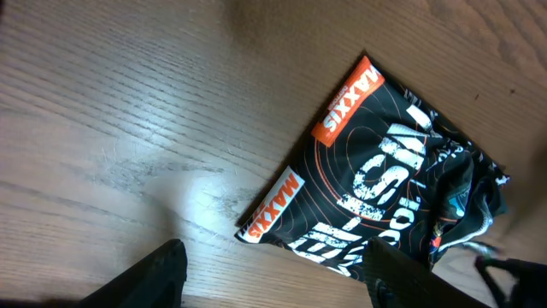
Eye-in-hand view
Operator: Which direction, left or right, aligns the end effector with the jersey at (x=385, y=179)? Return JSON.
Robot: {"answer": "right"}
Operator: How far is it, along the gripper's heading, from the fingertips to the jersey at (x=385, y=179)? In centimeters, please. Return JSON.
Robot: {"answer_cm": 12.4}
